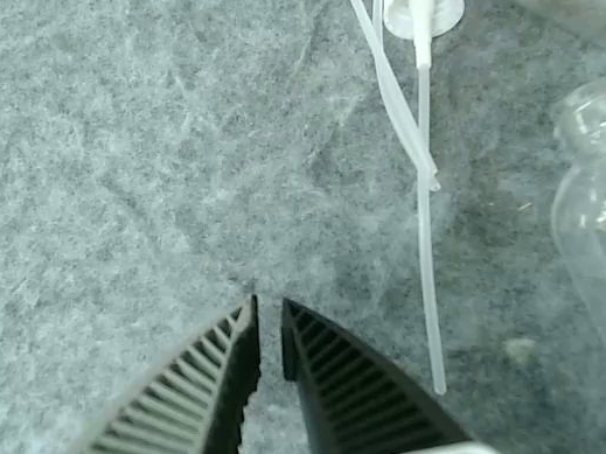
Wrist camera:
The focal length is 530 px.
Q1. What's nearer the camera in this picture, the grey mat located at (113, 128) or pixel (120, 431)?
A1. Pixel (120, 431).

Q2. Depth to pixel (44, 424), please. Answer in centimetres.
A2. 15.5 cm.

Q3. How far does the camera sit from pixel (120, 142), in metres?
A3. 0.166 m.

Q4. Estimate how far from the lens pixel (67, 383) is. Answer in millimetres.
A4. 156 mm.

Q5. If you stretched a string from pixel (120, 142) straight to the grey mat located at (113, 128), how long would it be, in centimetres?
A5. 0.5 cm.

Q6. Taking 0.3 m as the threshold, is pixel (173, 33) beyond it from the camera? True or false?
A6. False.

